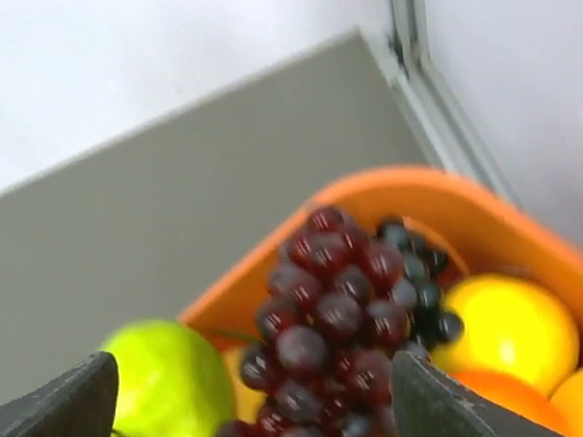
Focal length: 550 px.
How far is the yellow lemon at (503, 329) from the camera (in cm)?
27.0
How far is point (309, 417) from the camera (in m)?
0.214
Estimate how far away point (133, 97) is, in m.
0.612
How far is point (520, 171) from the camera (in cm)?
46.9
